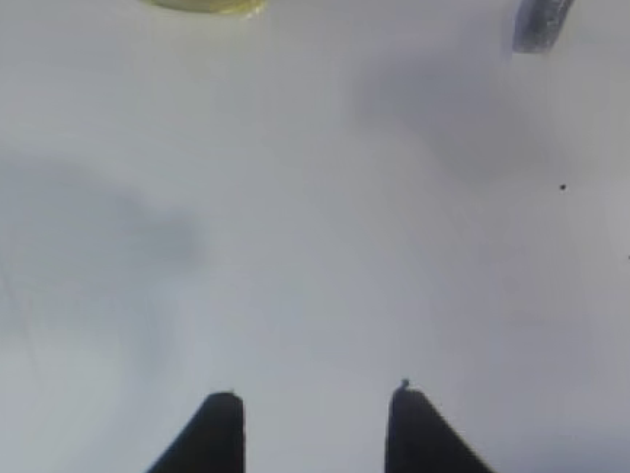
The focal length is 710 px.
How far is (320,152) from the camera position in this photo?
0.954ft

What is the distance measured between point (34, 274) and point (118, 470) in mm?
83

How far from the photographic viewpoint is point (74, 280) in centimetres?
27.7

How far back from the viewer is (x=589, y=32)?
306 millimetres

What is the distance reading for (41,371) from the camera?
27.4 cm

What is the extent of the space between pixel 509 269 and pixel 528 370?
4.3 centimetres

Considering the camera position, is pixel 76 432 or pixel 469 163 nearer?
pixel 76 432

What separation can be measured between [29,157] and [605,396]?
253 millimetres

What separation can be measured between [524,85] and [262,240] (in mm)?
127

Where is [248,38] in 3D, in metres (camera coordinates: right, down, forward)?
(-0.027, -0.079, 0.288)

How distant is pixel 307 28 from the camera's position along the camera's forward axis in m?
0.291

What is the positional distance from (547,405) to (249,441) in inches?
4.91

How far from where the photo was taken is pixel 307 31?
29.1 centimetres

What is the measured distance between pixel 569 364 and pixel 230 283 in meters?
0.145

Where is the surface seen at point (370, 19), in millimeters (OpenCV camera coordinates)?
(22, -88, 295)

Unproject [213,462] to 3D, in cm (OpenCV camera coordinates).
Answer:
(-1.3, 2.9, 9.2)

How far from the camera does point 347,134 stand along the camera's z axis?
0.959 ft

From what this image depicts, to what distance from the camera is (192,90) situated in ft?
0.934

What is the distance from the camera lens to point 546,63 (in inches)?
11.95
